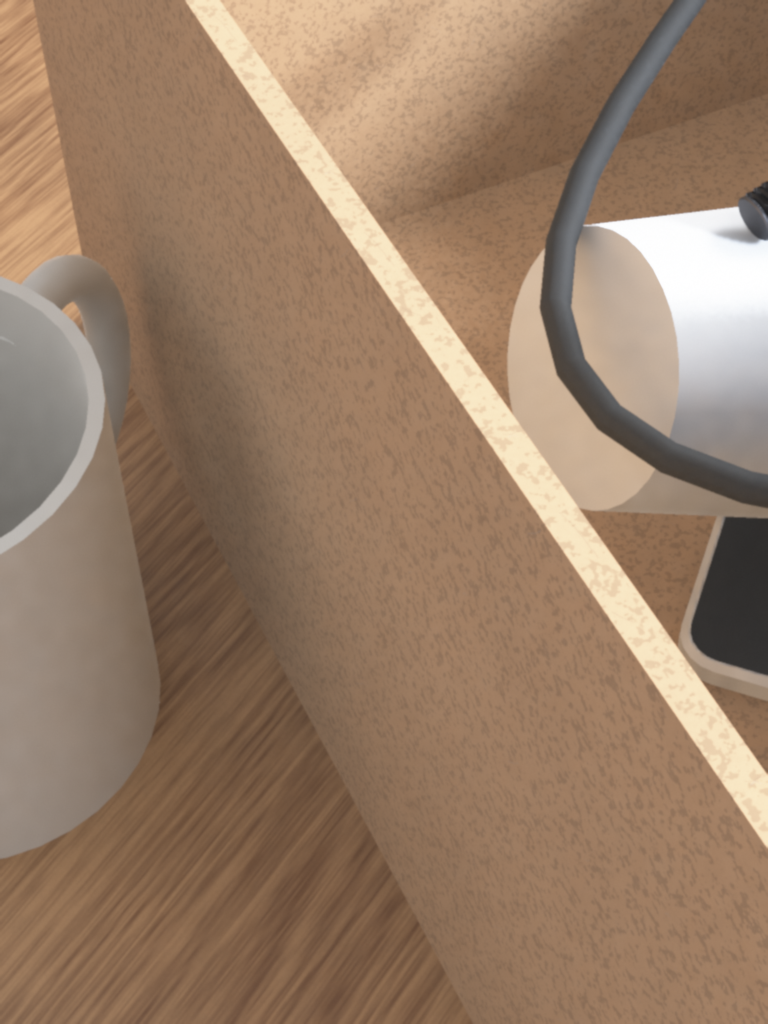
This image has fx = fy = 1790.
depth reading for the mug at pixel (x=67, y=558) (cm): 33
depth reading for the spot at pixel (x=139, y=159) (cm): 36
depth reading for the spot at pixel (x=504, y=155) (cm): 50
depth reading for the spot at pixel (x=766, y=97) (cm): 53
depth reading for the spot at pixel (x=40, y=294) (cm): 37
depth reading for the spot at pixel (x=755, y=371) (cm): 33
